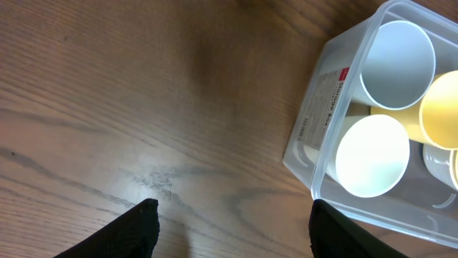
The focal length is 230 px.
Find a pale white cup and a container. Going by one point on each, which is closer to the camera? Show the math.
Pale white cup: at (396, 76), depth ≈ 23.6 cm
Container: at (412, 203), depth ≈ 33.4 cm
Depths: 23.6 < 33.4
Closer: pale white cup
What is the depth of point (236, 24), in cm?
26.0
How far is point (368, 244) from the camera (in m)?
0.060
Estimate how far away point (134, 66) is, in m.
0.246
